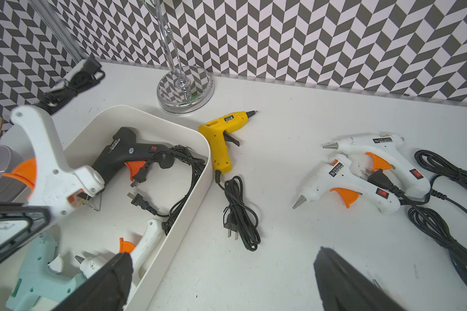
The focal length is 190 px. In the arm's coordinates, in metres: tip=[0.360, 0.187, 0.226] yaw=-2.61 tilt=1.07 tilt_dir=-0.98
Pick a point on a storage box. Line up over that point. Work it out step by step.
Storage box: at (113, 221)
Going straight down, the gripper lands at: (228, 277)
Gap right in the picture ≈ -0.195 m
Gap up in the picture ≈ 0.075 m
Picture right, in the arm's axes = (cos(yaw), sin(yaw)) = (cos(-2.61), sin(-2.61)) = (-0.862, -0.507)
Picture up, in the arm's axes = (-sin(yaw), cos(yaw)) = (0.507, -0.862)
Move = gap right × picture right + gap up × picture up = -0.195 × (-0.862, -0.507) + 0.075 × (0.507, -0.862) = (0.206, 0.034) m
Goal = tip + move = (0.360, 0.187) + (0.206, 0.034) = (0.566, 0.221) m
Distance to move = √(0.206² + 0.034²) = 0.209 m
Lined up already (within 0.02 m)? 0.209 ≥ 0.02, so no
